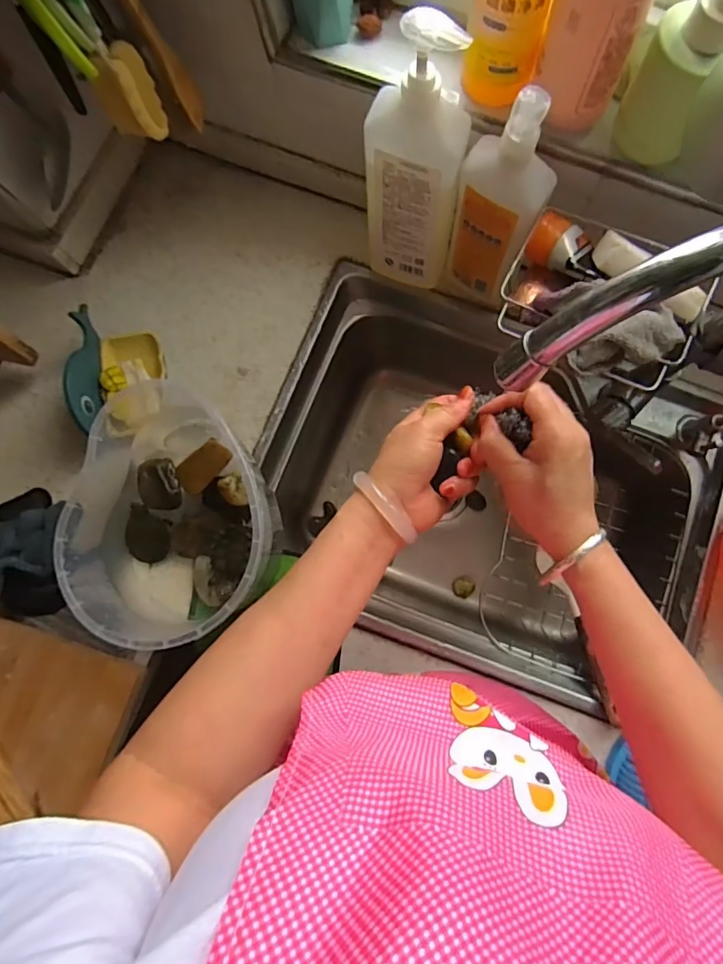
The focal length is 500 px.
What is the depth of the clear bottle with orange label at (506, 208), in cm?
52.6
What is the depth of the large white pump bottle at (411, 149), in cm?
52.4
